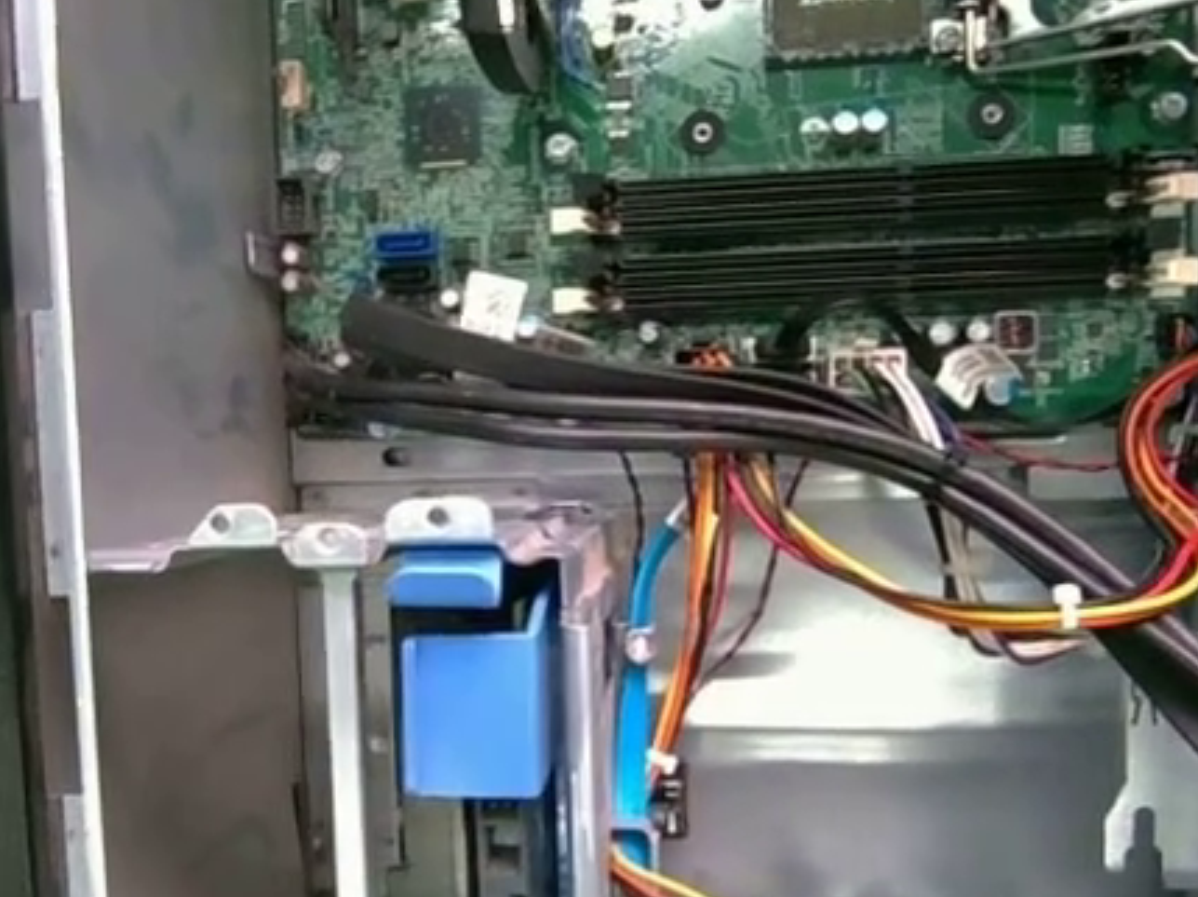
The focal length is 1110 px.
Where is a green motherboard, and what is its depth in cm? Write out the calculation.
Position in the image: (755, 110)
Edge pixels: (280, 132), (1196, 132)
Apparent size = 1196 − 280 = 916 px
Real size ≈ 24.4 cm
Depth = focal length × real size / apparent size = 1110 × 24.4 / 916 = 29.6 cm
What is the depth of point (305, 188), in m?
0.306
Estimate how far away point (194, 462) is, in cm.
27.0
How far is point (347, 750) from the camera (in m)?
0.181
